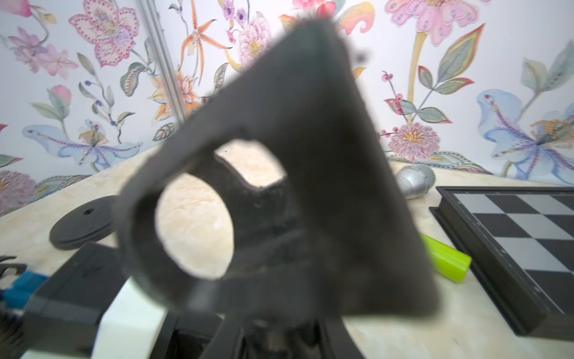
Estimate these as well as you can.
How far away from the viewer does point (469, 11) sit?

approx. 31.6cm

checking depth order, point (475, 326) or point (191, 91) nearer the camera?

point (475, 326)

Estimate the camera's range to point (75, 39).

approx. 48.6cm

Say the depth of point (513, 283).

approx. 18.8cm

